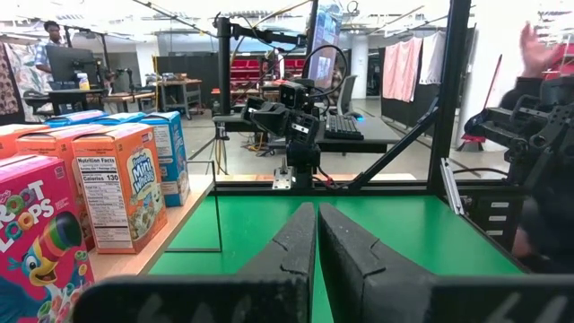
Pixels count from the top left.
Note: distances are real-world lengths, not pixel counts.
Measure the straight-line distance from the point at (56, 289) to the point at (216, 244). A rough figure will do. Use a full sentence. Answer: The point at (56, 289) and the point at (216, 244) sit about 39 cm from each other.
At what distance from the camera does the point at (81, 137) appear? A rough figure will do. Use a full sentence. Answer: The distance between the lens and the point at (81, 137) is 27 cm.
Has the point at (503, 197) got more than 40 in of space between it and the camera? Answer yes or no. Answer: no
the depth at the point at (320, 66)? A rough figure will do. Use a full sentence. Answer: The distance between the lens and the point at (320, 66) is 119 cm.
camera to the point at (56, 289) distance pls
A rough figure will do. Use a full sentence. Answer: In this image, the depth of the point at (56, 289) is roughly 20 cm.
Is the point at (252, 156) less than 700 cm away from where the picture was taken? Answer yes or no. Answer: yes
